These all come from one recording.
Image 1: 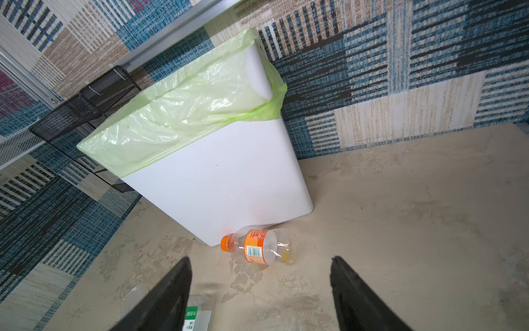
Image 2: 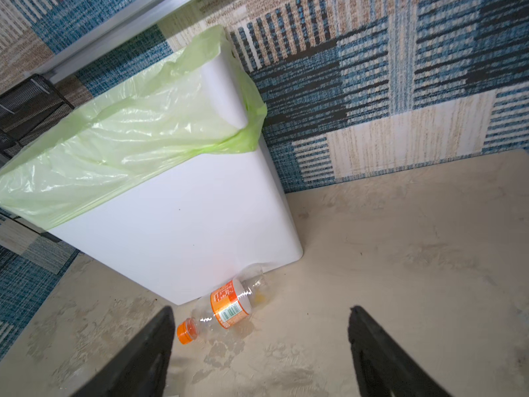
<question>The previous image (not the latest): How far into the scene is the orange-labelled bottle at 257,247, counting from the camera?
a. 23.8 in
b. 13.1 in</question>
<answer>b. 13.1 in</answer>
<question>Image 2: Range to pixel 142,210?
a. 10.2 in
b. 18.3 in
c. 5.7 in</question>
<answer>a. 10.2 in</answer>
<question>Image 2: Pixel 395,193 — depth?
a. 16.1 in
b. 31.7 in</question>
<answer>a. 16.1 in</answer>
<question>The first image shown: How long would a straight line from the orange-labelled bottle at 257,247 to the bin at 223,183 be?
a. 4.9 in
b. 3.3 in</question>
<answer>a. 4.9 in</answer>
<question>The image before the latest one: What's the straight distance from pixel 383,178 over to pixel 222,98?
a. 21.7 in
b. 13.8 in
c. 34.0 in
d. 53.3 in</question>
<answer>b. 13.8 in</answer>
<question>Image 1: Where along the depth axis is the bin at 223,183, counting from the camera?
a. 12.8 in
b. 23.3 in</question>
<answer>a. 12.8 in</answer>
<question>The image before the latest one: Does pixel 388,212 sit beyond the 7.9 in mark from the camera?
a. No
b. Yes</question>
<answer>b. Yes</answer>
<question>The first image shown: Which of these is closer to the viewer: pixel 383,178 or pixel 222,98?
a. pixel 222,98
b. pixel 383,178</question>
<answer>a. pixel 222,98</answer>
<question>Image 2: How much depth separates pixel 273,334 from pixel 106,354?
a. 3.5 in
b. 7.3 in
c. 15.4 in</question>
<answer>a. 3.5 in</answer>
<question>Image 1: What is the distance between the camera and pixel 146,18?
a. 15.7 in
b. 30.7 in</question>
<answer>a. 15.7 in</answer>
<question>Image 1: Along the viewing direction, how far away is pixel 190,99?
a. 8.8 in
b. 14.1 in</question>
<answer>a. 8.8 in</answer>
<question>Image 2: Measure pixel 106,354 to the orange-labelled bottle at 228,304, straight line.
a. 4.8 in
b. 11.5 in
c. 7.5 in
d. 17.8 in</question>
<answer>b. 11.5 in</answer>
